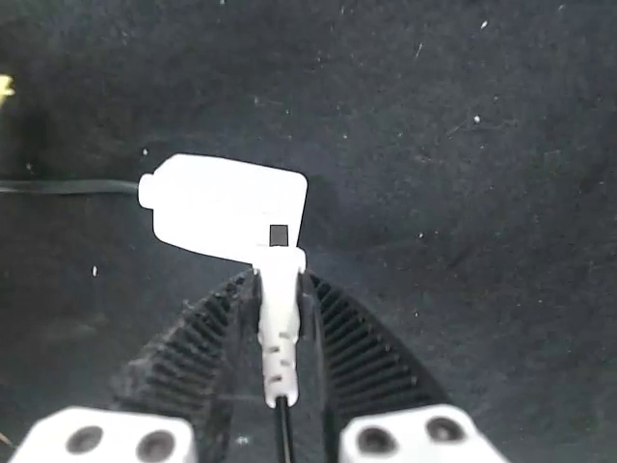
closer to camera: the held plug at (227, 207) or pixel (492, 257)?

held plug at (227, 207)

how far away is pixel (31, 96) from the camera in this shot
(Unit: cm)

14.4

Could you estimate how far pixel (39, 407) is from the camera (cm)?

21.8

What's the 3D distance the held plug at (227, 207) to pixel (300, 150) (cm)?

3.2

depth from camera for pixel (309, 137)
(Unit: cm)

14.7

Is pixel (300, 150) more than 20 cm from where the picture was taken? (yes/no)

no

